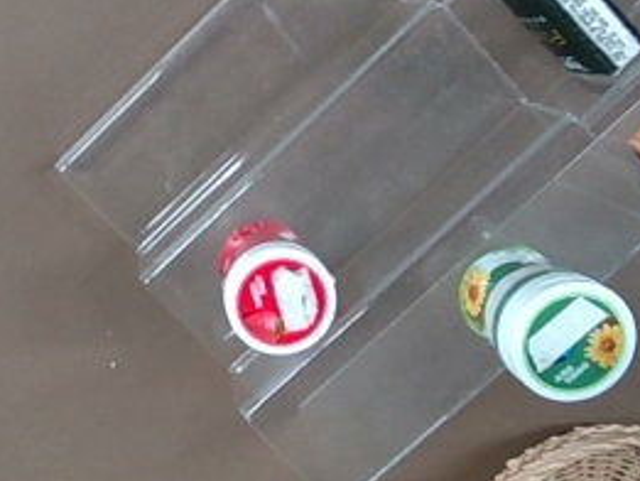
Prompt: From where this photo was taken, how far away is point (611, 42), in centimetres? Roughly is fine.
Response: 49 centimetres

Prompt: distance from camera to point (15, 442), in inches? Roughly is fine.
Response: 24 inches

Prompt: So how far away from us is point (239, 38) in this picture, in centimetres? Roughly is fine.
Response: 59 centimetres

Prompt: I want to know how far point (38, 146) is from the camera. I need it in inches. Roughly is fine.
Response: 23 inches

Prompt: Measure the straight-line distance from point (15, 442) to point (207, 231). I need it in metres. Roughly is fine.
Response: 0.19 metres

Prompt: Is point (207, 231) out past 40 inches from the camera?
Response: no

